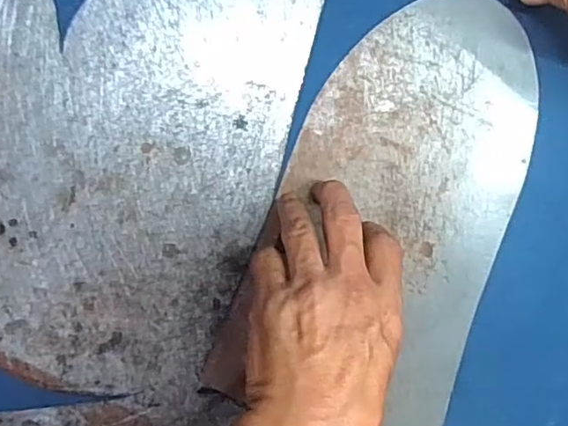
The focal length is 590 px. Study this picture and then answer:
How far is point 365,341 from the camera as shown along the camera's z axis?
10.96 inches

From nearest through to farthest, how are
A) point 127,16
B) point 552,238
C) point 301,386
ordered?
point 301,386 < point 127,16 < point 552,238

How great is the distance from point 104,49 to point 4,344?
0.182 metres

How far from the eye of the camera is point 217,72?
34.8 cm

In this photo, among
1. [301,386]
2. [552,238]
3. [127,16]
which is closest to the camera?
[301,386]

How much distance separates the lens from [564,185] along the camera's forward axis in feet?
1.213

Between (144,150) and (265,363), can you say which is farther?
(144,150)

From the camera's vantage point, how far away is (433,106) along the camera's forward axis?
1.167 ft

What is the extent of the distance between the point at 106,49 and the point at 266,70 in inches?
3.60

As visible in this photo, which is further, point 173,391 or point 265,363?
point 173,391

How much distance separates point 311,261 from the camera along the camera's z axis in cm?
29.4

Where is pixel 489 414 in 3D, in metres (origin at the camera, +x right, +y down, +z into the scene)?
(0.137, 0.134, 0.387)

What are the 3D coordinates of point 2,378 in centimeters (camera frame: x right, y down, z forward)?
(-16.5, 9.7, 36.0)

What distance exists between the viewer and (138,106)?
34.8 cm

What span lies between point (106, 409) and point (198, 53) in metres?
0.223

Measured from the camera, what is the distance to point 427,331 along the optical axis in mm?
378

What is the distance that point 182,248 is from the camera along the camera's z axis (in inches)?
14.20

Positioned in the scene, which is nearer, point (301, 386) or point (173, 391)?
point (301, 386)

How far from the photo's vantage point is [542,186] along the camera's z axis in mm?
369

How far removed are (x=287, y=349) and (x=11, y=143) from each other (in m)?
0.201

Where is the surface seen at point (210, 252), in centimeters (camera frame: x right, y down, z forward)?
(-4.4, 2.4, 36.3)

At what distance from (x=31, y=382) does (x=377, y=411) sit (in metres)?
0.213

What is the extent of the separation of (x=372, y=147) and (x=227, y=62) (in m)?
0.101
